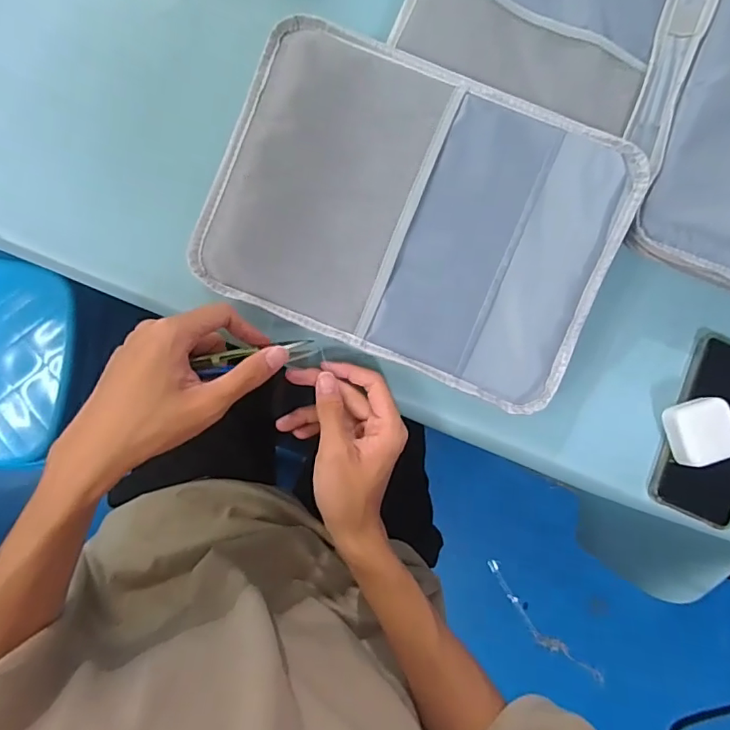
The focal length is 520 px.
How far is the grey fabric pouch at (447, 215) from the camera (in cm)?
41.1
